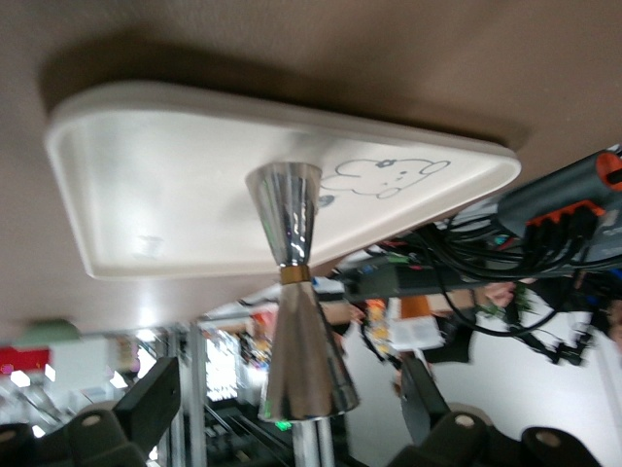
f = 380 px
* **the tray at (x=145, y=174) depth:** 17.4cm.
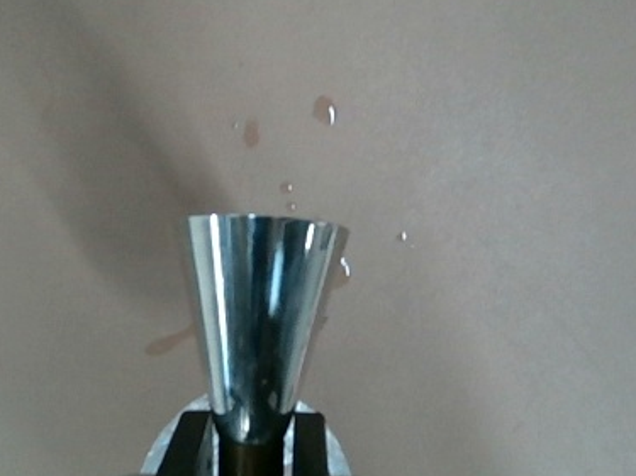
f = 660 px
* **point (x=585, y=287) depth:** 36.1cm.
